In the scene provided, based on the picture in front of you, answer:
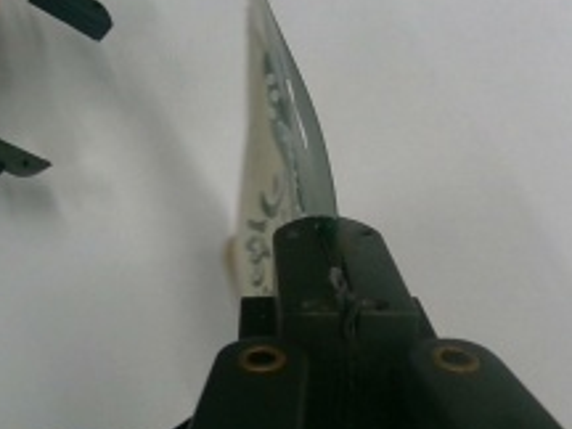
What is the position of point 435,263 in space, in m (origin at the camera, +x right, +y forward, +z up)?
(0.072, 0.280, -0.024)

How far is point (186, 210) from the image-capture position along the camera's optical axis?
292 millimetres

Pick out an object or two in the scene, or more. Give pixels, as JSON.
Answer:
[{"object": "pouch", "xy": [282, 141]}]

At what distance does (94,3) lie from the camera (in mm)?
289

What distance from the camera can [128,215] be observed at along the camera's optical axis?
0.957 ft

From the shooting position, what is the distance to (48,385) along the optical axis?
26.3 cm

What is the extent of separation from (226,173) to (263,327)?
21.0cm

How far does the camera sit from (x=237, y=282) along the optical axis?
0.278 metres

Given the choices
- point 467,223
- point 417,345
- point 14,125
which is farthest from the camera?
point 14,125

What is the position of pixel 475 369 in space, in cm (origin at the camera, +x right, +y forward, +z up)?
(2.3, 7.1, -1.9)

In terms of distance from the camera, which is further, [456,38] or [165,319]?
[456,38]

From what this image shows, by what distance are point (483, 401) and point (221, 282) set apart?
0.724 feet

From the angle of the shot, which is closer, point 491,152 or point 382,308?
point 382,308

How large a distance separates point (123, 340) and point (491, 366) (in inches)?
8.93

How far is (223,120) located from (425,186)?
111mm

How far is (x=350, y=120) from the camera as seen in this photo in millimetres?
308

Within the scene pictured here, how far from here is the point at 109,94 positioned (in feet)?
1.040

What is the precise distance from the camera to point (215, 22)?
33.1cm
